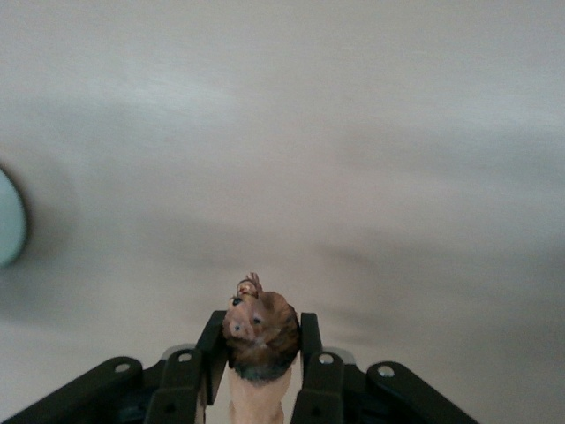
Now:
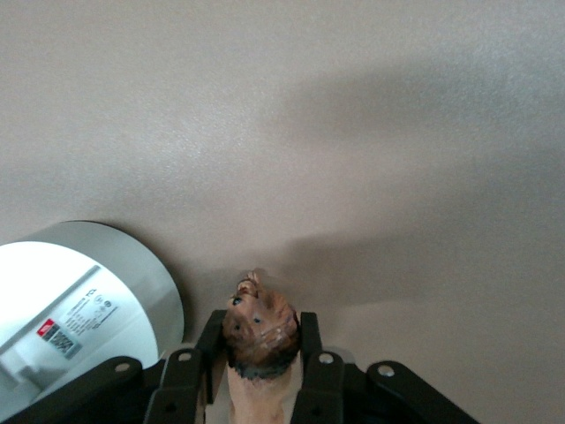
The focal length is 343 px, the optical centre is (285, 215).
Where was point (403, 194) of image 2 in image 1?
[169, 192]
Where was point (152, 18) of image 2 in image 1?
[34, 33]
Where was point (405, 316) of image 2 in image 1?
[161, 271]
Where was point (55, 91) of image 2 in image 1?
out of view
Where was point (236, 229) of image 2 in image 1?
[65, 182]
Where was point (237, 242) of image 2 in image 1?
[65, 191]
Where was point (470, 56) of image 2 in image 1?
[218, 119]
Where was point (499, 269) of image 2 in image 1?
[220, 258]
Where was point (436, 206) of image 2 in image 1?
[187, 205]
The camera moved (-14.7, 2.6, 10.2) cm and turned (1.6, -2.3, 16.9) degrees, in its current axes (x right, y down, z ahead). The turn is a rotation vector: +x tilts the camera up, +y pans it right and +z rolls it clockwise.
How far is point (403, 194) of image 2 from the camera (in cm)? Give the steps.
In image 1: (169, 192)
Lens distortion: small
Corrected for the turn = (169, 192) rotated by (-1.6, 2.3, -16.9) degrees = (184, 234)
Shift in x = 184 - 403 = -219 px
Pixels from centre = 184 - 285 = -101 px
Depth = (focal length * move right - pixels from centre * move ahead) / shift = (343 * (-14.7) - (-101) * 10.2) / (-219) = (-5042.1 - (-1030.2)) / (-219) = -4011.9 / (-219) = 18.3 cm
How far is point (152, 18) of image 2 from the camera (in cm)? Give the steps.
In image 1: (34, 33)
Lens distortion: small
Corrected for the turn = (34, 33) rotated by (-1.6, 2.3, -16.9) degrees = (19, 125)
Shift in x = 19 - 152 = -133 px
Pixels from centre = 19 - 285 = -266 px
Depth = (focal length * move right - pixels from centre * move ahead) / shift = (343 * (-14.7) - (-266) * 10.2) / (-133) = (-5042.1 - (-2713.2)) / (-133) = -2328.9 / (-133) = 17.5 cm
